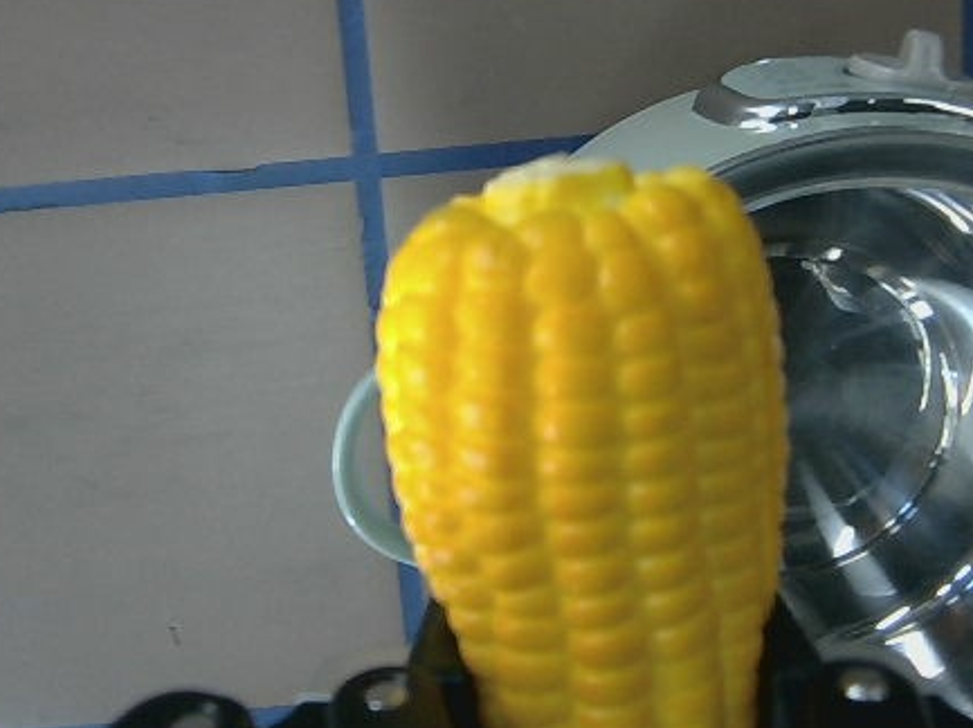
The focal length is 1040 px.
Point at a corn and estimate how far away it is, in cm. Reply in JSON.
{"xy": [585, 416], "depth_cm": 10.9}
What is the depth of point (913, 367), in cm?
36.4
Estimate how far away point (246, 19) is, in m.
0.373
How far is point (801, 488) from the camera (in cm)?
38.3
